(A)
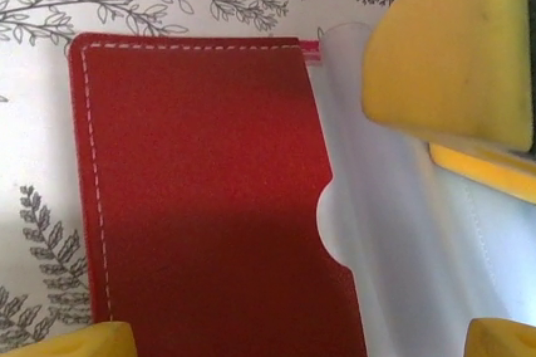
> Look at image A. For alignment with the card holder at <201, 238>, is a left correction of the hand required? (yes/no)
yes
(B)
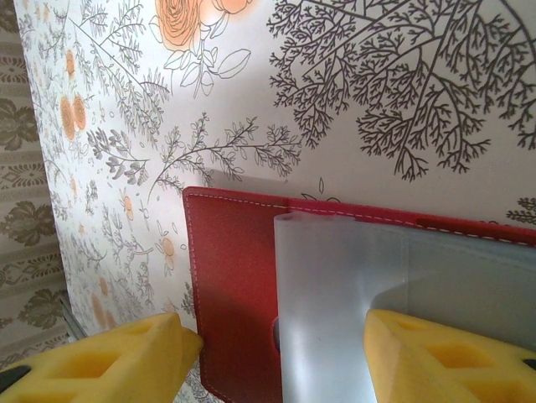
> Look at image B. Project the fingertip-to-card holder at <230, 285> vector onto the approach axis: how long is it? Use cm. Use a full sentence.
The card holder at <230, 285> lies ahead of the gripper tips, along the gripper axis, by 4.2 cm.
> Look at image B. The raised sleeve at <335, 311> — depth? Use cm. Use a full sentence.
The depth at the raised sleeve at <335, 311> is 10.2 cm.
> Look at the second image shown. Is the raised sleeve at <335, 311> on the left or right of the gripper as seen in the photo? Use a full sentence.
The raised sleeve at <335, 311> lies to the gripper's right.
